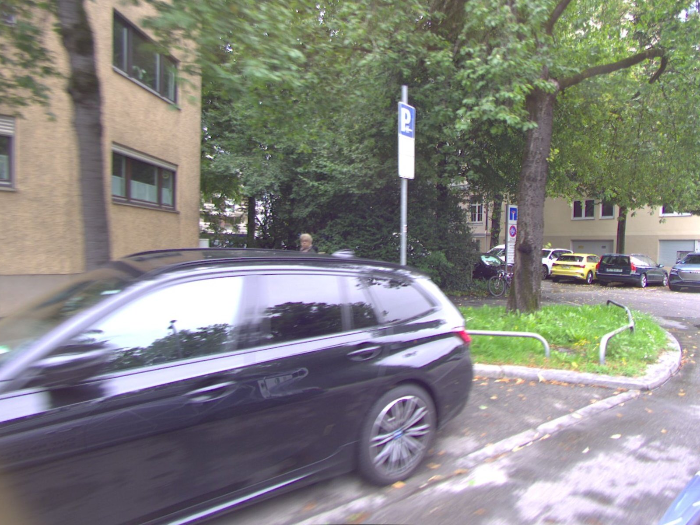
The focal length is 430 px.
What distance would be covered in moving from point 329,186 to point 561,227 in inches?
965

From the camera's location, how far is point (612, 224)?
28.7m

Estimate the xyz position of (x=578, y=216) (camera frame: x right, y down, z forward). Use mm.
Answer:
(16316, -3172, 30515)

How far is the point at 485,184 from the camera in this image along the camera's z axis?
16.1m

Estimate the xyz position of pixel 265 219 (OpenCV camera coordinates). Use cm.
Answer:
(-324, -158, 1686)

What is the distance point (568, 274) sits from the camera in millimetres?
20468

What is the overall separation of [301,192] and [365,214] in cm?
226

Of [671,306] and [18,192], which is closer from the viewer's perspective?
[18,192]

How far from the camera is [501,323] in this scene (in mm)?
6643

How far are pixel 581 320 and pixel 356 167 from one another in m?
7.03

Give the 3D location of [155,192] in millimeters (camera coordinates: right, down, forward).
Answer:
(-5051, -1764, 11421)

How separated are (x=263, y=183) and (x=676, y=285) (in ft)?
55.3

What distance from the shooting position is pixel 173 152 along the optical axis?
39.0ft

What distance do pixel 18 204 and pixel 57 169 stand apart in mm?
869

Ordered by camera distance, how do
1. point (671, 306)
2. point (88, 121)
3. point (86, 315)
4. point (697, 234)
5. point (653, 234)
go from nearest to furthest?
1. point (86, 315)
2. point (88, 121)
3. point (671, 306)
4. point (697, 234)
5. point (653, 234)

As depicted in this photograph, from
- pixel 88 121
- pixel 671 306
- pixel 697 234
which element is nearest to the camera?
pixel 88 121

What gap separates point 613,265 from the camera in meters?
18.9

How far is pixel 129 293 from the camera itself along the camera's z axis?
209cm

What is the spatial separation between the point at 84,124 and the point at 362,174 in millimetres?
8185

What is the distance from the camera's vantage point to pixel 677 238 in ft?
84.9

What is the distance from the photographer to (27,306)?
2776 mm

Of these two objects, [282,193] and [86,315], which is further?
[282,193]

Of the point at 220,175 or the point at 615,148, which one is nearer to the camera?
the point at 615,148
